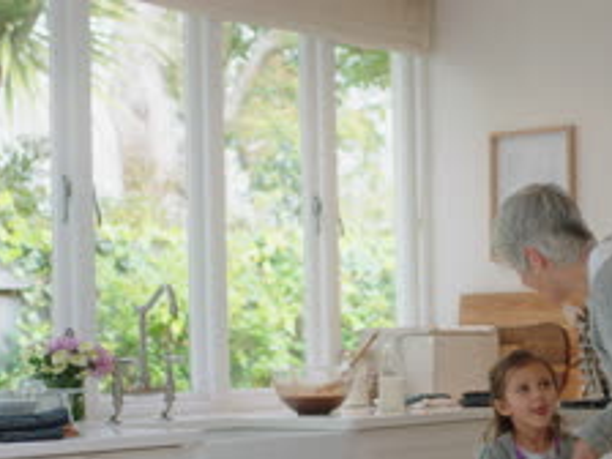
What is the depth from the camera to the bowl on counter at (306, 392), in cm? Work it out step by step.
Opposite edges: (273, 388), (349, 383)
Physical size across the view ≈ 22.3 cm
Apparent size = sqrt((349 - 273)^2 + (388 - 383)^2) = 76 px
Focal length ≈ 1470 px
Distance from the camera = focal length * physical size / apparent size = 1470 * 22.3 / 76 = 431.3 cm
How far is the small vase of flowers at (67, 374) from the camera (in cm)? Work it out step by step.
Opposite edges: (50, 339), (107, 375)
Physical size across the view ≈ 16.6 cm
Apparent size = sqrt((107 - 50)^2 + (375 - 339)^2) = 67 px
Distance from the camera = focal length * physical size / apparent size = 1470 * 16.6 / 67 = 364.2 cm
